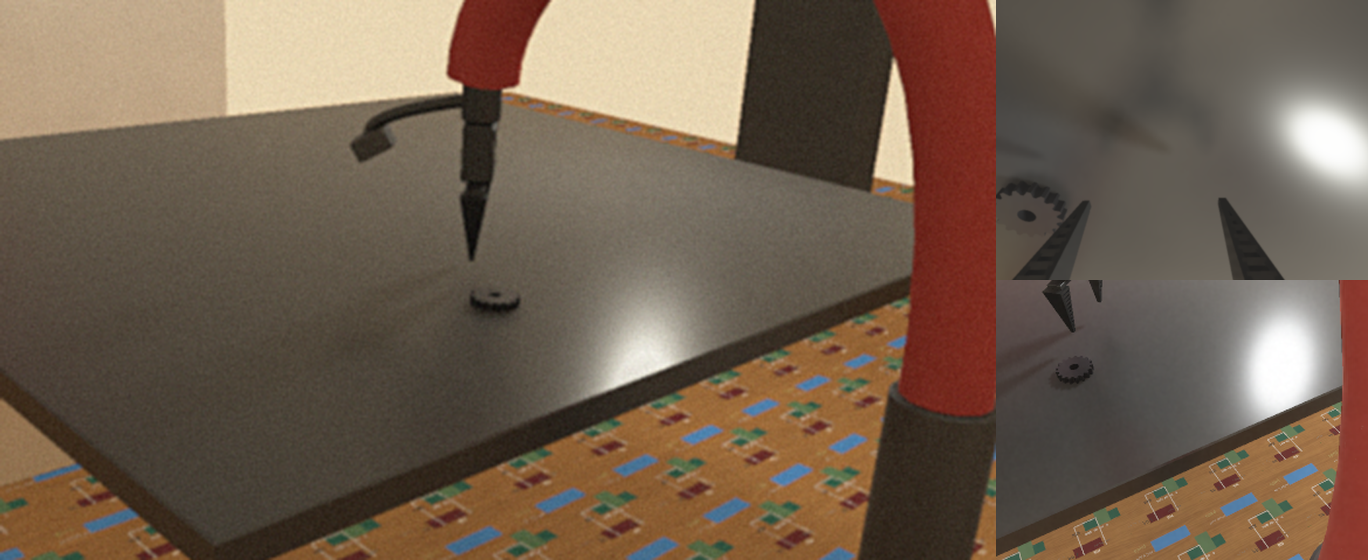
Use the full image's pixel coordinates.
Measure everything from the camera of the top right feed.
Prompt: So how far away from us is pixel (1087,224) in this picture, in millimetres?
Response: 182

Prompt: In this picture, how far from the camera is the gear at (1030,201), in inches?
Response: 5.9

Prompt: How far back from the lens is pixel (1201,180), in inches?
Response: 6.5

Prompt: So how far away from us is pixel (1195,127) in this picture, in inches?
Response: 5.4

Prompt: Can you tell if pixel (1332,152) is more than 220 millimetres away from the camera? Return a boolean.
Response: false

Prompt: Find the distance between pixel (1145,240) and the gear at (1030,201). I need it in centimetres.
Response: 9.9

